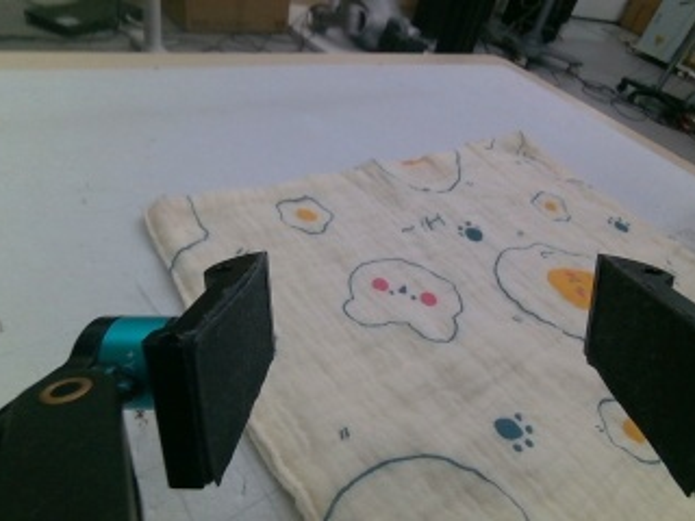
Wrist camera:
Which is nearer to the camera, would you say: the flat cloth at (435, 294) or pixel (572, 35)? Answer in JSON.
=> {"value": "flat cloth at (435, 294)"}
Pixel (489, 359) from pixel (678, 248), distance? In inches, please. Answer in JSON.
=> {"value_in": 8}
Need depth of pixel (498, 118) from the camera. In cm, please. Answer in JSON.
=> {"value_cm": 41}
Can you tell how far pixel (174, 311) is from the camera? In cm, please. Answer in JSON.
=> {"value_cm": 18}
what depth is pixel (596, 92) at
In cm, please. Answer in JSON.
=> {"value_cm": 295}
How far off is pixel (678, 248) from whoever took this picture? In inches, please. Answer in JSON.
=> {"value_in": 12}
